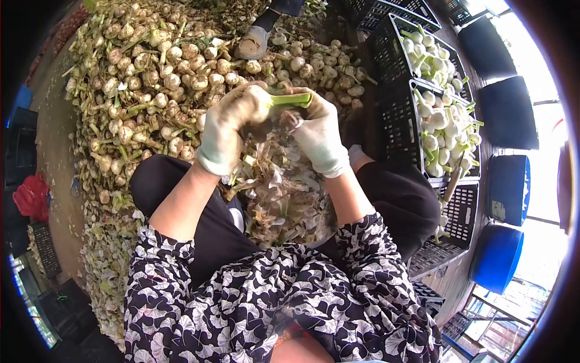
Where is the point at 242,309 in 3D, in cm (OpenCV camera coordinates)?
(-5.0, 13.8, 17.4)

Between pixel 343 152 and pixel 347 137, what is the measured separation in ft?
1.32

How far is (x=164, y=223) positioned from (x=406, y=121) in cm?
61.5

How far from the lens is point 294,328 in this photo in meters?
0.16

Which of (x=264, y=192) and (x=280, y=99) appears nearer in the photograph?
(x=280, y=99)

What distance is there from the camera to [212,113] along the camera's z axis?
20.8cm

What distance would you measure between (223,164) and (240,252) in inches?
8.18

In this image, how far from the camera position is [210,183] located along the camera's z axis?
241 millimetres

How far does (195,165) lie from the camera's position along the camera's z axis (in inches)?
8.81

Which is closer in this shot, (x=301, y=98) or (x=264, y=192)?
(x=301, y=98)

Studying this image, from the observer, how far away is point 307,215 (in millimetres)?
607

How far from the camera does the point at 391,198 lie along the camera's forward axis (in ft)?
1.15

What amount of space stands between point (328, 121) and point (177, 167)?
0.811 ft

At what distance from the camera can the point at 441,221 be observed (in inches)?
23.21

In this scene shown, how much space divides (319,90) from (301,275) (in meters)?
0.60

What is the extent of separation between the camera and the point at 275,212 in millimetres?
593

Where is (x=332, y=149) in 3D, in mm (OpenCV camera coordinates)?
(60, -51, 235)

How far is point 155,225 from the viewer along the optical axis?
224mm

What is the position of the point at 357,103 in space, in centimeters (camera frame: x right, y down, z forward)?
(25.3, -30.0, 57.8)

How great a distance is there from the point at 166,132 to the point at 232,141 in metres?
0.46
